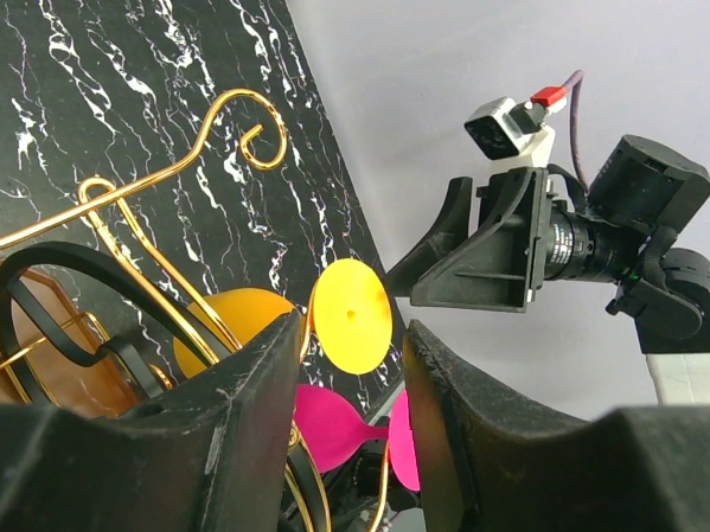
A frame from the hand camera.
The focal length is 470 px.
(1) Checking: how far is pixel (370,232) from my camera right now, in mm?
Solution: 813
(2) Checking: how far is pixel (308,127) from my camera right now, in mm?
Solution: 724
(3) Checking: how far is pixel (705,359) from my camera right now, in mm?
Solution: 354
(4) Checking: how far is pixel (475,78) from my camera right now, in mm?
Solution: 658
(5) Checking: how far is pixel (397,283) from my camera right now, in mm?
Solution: 359
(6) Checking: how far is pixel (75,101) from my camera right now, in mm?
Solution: 448
